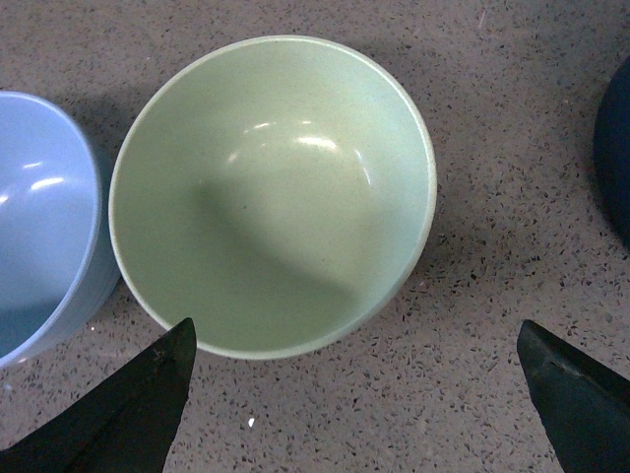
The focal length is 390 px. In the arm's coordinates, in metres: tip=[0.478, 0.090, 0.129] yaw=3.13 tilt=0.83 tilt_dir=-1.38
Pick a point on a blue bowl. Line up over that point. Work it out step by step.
Blue bowl: at (60, 273)
Going straight down, the gripper lands at: (371, 341)
Gap right in the picture ≈ -0.176 m
Gap up in the picture ≈ 0.036 m
Picture right, in the arm's axes = (cos(yaw), sin(yaw)) = (cos(3.13), sin(3.13)) = (-1.000, 0.012)
Picture up, in the arm's axes = (-sin(yaw), cos(yaw)) = (-0.012, -1.000)
Move = gap right × picture right + gap up × picture up = -0.176 × (-1.000, 0.012) + 0.036 × (-0.012, -1.000) = (0.176, -0.038) m
Target = tip + move = (0.478, 0.090) + (0.176, -0.038) = (0.654, 0.052) m
Distance to move = √(0.176² + (-0.038)²) = 0.180 m
Already lined up (within 0.02 m)? 0.180 ≥ 0.02, so no
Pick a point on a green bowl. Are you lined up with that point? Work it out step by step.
Green bowl: at (272, 199)
Going straight down, the gripper lands at: (371, 341)
Gap right in the picture ≈ -0.050 m
Gap up in the picture ≈ 0.072 m
Picture right, in the arm's axes = (cos(yaw), sin(yaw)) = (cos(3.13), sin(3.13)) = (-1.000, 0.012)
Picture up, in the arm's axes = (-sin(yaw), cos(yaw)) = (-0.012, -1.000)
Move = gap right × picture right + gap up × picture up = -0.050 × (-1.000, 0.012) + 0.072 × (-0.012, -1.000) = (0.049, -0.073) m
Target = tip + move = (0.478, 0.090) + (0.049, -0.073) = (0.527, 0.017) m
Distance to move = √(0.049² + (-0.073)²) = 0.088 m
Lined up (within 0.02 m)? 0.088 ≥ 0.02, so no
